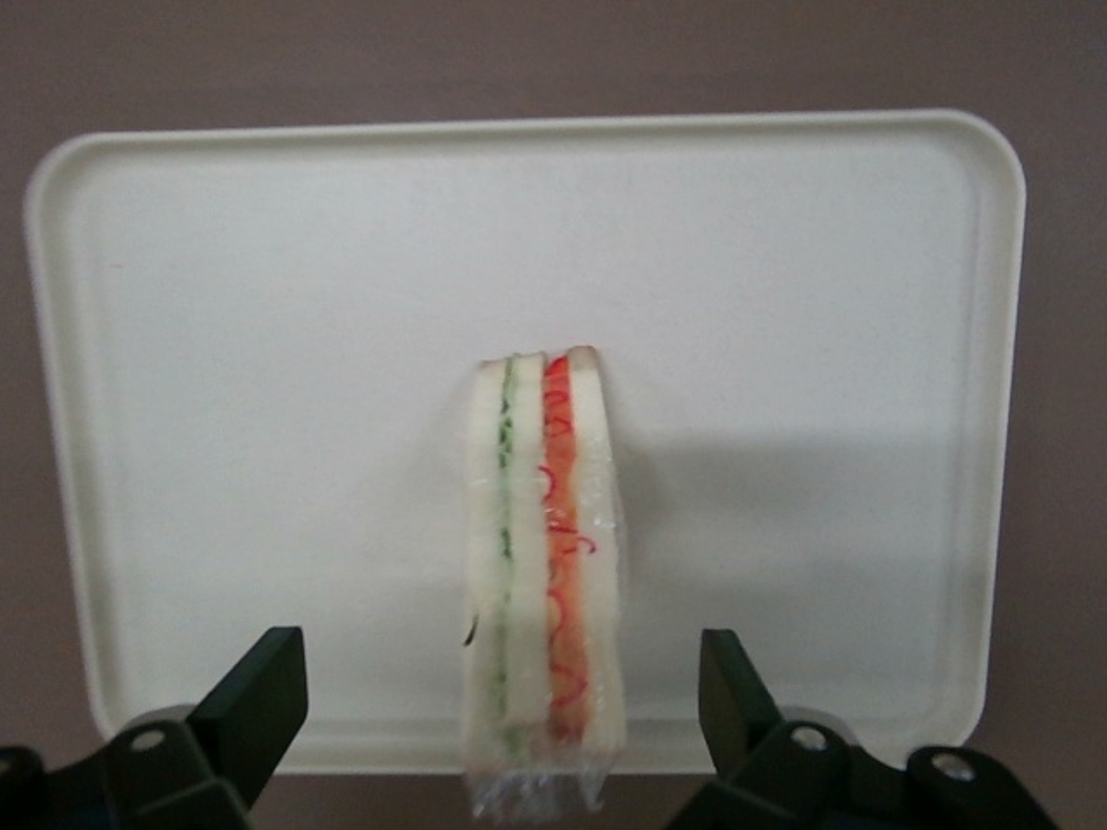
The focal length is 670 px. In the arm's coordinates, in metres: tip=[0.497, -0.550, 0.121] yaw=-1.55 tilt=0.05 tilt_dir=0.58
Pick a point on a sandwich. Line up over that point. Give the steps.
Sandwich: at (542, 571)
Spot straight below the gripper: (523, 568)
Error right in the image ≈ 0.006 m
Error up in the image ≈ -0.001 m
Image right, in the arm's axes = (cos(yaw), sin(yaw)) = (cos(-1.55), sin(-1.55)) = (0.021, -1.000)
Image up, in the arm's axes = (-sin(yaw), cos(yaw)) = (1.000, 0.021)
Move = error right × image right + error up × image up = 0.006 × (0.021, -1.000) + (-0.001) × (1.000, 0.021) = (-0.001, -0.006) m
Goal = tip + move = (0.497, -0.550) + (-0.001, -0.006) = (0.496, -0.556) m
Distance to move = √((-0.001)² + (-0.006)²) = 0.006 m
Already lined up (within 0.02 m)? 0.006 < 0.02, so yes
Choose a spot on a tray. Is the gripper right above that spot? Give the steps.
Tray: at (831, 312)
Spot straight below the gripper: (523, 568)
Error right in the image ≈ 0.118 m
Error up in the image ≈ 0.083 m
Image right, in the arm's axes = (cos(yaw), sin(yaw)) = (cos(-1.55), sin(-1.55)) = (0.021, -1.000)
Image up, in the arm's axes = (-sin(yaw), cos(yaw)) = (1.000, 0.021)
Move = error right × image right + error up × image up = 0.118 × (0.021, -1.000) + 0.083 × (1.000, 0.021) = (0.085, -0.116) m
Goal = tip + move = (0.497, -0.550) + (0.085, -0.116) = (0.582, -0.666) m
Distance to move = √(0.085² + (-0.116)²) = 0.144 m
Lined up (within 0.02 m)? 0.144 ≥ 0.02, so no
